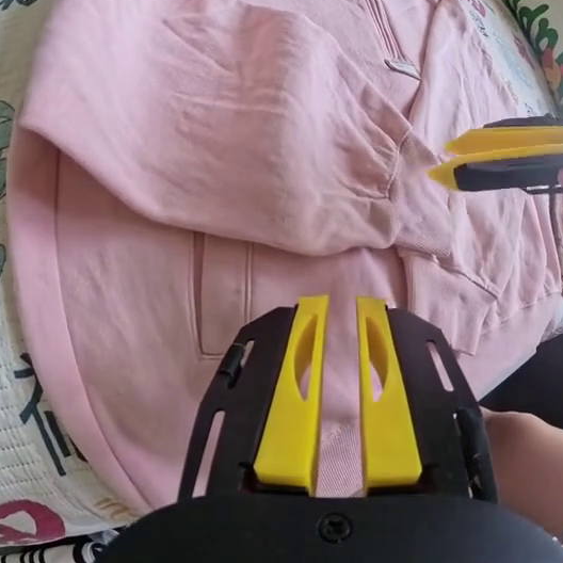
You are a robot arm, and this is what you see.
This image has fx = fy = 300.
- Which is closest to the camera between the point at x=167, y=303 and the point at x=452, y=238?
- The point at x=167, y=303, it seems.
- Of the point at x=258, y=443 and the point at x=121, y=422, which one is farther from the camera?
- My answer is the point at x=121, y=422.
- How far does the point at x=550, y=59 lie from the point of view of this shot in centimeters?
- Roughly 57.7 centimeters.
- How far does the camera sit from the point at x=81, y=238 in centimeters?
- 18.5 centimeters.
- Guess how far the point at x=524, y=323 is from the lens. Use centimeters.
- It's roughly 35.1 centimeters from the lens.
